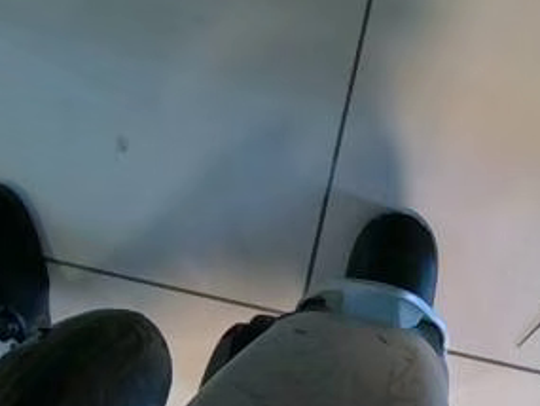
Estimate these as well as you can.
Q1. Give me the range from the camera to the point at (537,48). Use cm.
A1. ~59.7 cm.

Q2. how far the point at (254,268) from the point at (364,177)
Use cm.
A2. ~11.7 cm.

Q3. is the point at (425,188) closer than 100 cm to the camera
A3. Yes.

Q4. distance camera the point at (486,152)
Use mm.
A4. ~604 mm.

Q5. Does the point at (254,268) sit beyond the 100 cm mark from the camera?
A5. No.

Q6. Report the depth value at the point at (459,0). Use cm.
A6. ~60.5 cm.

